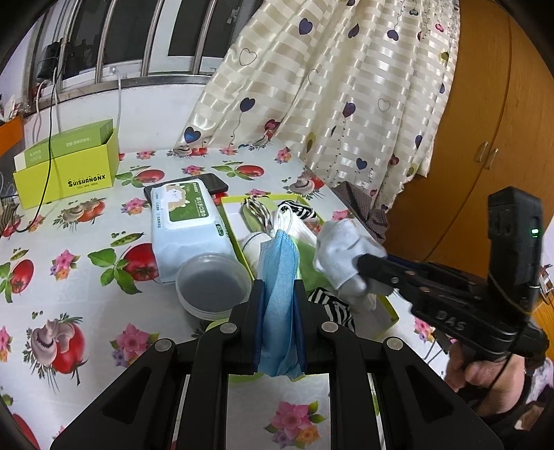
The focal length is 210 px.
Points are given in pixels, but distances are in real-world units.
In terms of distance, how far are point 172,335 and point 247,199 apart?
238 millimetres

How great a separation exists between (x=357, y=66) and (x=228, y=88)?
377mm

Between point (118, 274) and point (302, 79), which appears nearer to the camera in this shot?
point (118, 274)

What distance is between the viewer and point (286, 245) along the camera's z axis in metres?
0.12

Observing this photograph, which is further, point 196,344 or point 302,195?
point 302,195

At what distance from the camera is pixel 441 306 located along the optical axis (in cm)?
9.0

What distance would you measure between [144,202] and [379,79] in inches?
31.32

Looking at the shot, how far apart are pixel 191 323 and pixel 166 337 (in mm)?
33

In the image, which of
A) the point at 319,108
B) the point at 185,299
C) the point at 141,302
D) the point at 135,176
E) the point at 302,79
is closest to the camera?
the point at 185,299

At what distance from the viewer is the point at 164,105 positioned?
16.95 inches

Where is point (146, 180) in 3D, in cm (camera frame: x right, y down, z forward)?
(-27.6, -11.2, 38.8)

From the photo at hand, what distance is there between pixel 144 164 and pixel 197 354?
525 millimetres

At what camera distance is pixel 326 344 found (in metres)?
0.07

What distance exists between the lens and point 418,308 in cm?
10.4

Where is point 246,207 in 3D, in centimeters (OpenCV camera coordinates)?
(-4.6, -4.1, 33.7)

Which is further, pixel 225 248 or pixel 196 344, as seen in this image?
pixel 225 248

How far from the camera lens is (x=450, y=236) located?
70.7 cm

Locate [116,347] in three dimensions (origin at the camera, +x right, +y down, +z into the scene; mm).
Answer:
(-163, 118, 150)

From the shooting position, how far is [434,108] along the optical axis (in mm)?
580

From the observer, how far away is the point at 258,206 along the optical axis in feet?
1.06

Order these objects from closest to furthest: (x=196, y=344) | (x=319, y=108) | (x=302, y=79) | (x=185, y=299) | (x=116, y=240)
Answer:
(x=196, y=344) < (x=185, y=299) < (x=116, y=240) < (x=302, y=79) < (x=319, y=108)

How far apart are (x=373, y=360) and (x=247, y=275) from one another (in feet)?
0.49

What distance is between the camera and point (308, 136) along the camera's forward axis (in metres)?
0.65
